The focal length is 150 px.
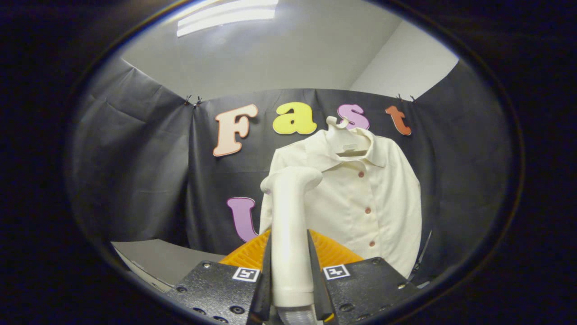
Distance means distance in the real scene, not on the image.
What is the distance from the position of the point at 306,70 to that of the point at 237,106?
171.7 cm

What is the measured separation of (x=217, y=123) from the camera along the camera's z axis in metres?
0.760

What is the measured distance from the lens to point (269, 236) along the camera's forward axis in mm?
121

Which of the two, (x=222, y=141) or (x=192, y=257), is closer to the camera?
(x=192, y=257)

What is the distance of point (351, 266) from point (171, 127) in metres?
0.955

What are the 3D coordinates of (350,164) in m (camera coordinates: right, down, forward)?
(0.139, -0.009, 0.331)

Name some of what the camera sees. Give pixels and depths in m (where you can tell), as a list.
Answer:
- hanger (345,135)
- shirt (360,203): 0.302 m
- garment steamer (288,225)

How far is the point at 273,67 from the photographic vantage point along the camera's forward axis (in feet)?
5.462

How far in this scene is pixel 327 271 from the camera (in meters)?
0.060

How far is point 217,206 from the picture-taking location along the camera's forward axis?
0.641 m

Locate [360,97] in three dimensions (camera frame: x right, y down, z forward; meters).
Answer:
(0.499, -0.589, 0.876)

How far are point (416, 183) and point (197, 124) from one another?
112.6 centimetres

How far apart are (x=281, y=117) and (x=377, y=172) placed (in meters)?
0.621

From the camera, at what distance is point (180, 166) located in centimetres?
59.5

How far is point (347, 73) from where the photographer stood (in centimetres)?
187.4

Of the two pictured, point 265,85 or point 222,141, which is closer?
point 222,141

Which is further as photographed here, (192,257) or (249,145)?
(249,145)

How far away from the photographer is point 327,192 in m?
0.309
